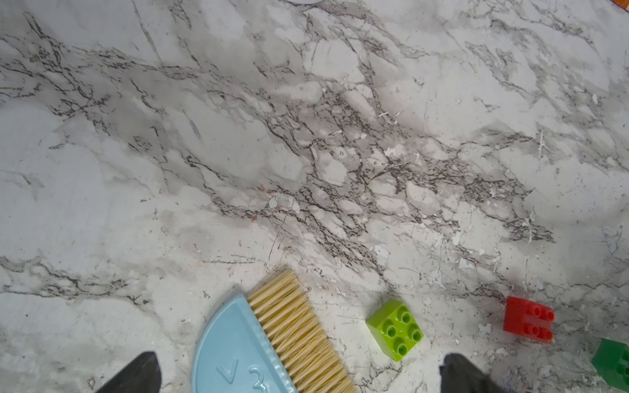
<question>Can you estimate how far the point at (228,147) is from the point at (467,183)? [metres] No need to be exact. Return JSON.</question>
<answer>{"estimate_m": 0.23}</answer>
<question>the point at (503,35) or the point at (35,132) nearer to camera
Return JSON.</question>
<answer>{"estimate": "point at (35,132)"}</answer>
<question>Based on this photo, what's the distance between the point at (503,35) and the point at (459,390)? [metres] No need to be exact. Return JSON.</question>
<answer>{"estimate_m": 0.38}</answer>
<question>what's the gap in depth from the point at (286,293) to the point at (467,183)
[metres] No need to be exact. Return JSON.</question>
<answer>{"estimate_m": 0.07}</answer>
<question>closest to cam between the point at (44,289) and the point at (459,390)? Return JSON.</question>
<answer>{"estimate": "point at (459,390)"}</answer>
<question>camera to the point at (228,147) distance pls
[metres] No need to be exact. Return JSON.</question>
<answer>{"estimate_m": 0.23}</answer>
